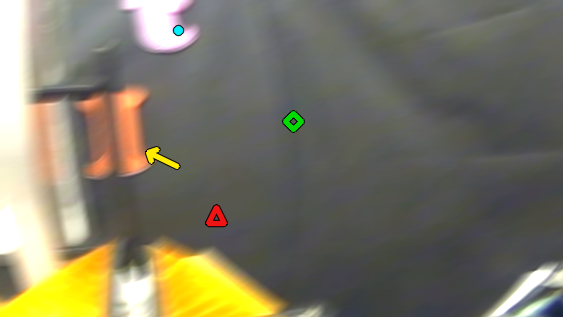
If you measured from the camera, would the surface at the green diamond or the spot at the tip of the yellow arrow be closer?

spot at the tip of the yellow arrow

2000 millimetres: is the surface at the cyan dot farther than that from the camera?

No.

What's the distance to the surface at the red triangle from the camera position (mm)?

1069

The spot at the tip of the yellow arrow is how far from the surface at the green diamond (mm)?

505

